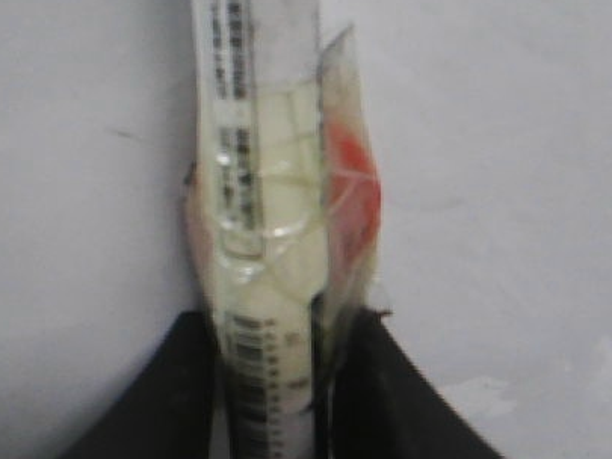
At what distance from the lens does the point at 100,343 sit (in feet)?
0.382

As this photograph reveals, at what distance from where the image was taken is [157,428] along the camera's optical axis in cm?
8.2

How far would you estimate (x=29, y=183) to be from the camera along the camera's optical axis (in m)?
0.105

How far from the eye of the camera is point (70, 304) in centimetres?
11.3

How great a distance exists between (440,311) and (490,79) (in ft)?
0.133

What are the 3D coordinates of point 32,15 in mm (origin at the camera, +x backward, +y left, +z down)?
(-96, 37, -28)

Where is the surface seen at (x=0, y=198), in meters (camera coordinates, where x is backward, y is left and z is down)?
(-0.105, 0.043, -0.004)

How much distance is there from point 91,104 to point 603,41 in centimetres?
7.9

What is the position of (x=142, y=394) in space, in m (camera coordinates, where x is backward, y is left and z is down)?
(-0.088, 0.019, 0.019)

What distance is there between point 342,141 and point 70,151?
0.039 metres

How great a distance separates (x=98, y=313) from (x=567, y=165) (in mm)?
79

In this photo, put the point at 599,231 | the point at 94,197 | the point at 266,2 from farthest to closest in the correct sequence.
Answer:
the point at 599,231 → the point at 94,197 → the point at 266,2

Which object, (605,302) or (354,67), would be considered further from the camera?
(605,302)

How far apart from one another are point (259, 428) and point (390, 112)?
1.95 inches

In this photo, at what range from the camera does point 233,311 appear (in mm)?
96

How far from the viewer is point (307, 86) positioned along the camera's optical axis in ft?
0.277

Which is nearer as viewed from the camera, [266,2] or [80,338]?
[266,2]

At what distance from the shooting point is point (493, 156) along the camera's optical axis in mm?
121

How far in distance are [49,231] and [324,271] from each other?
0.138 feet

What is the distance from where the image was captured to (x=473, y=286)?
0.130 m

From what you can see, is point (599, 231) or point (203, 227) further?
point (599, 231)

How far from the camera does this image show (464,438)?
0.274 ft

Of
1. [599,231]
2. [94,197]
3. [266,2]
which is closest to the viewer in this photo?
[266,2]
